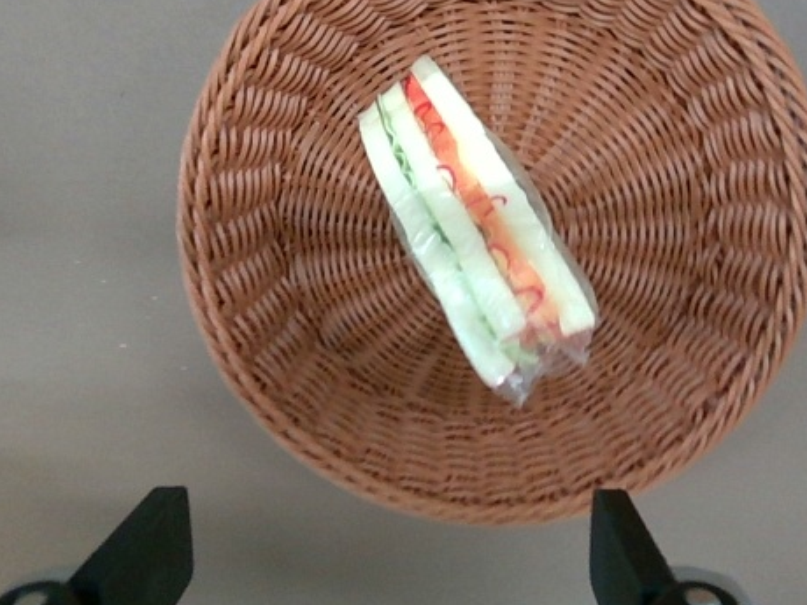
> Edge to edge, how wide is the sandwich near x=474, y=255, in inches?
2.1
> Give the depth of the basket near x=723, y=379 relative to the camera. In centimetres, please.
32.9
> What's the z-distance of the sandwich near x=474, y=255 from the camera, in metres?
0.257
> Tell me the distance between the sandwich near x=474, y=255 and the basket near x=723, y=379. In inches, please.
6.1
